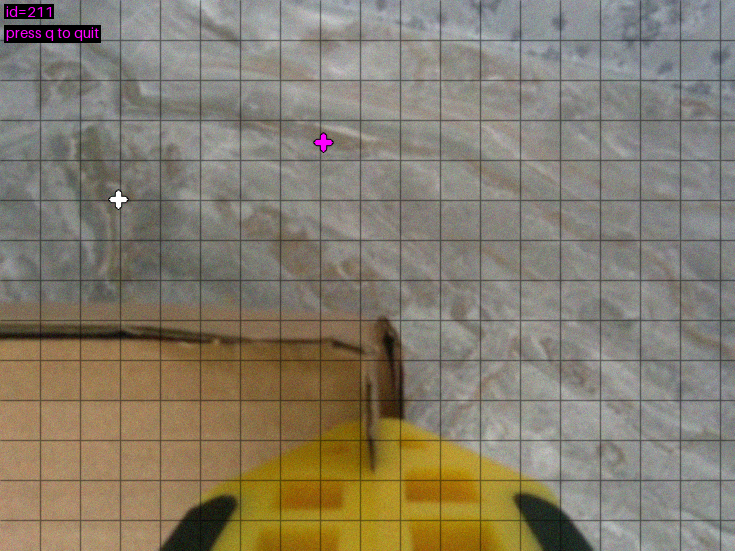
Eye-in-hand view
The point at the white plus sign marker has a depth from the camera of 12.2 inches.
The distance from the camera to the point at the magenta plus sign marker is 12.7 inches.
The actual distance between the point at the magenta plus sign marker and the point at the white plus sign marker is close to 5.8 inches.
